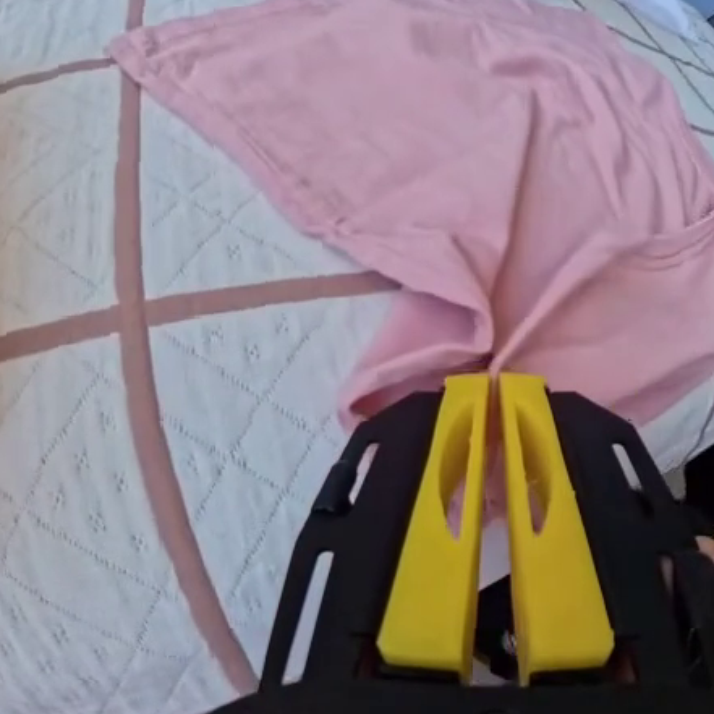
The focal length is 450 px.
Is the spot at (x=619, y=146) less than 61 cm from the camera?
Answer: Yes.
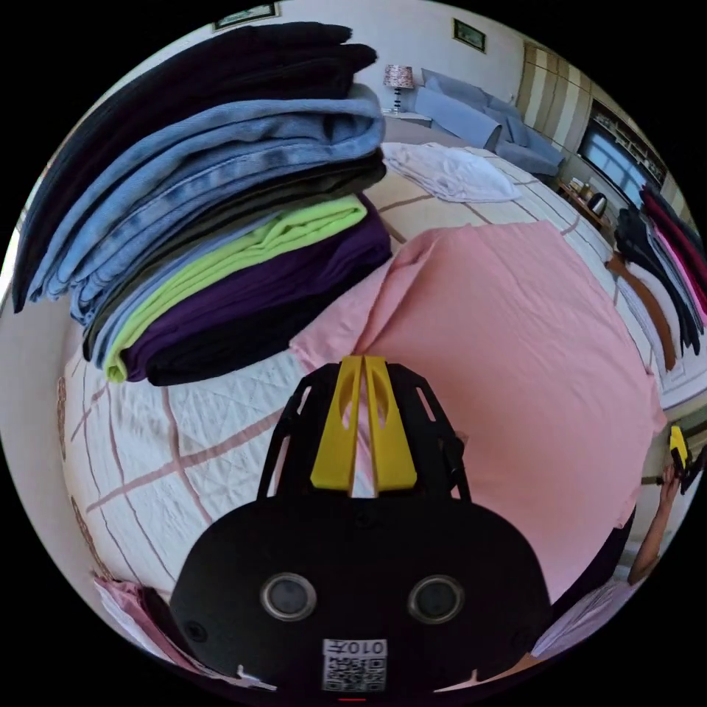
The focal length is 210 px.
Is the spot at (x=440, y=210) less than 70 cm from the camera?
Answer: Yes.
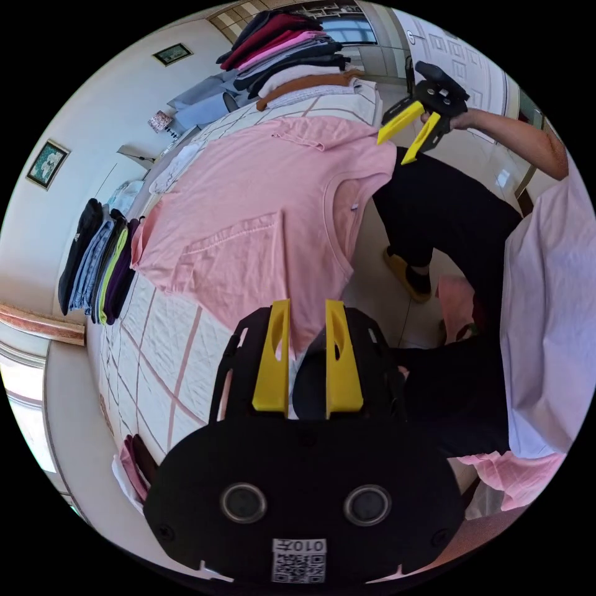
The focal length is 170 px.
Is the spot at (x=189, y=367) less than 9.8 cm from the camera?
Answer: No.
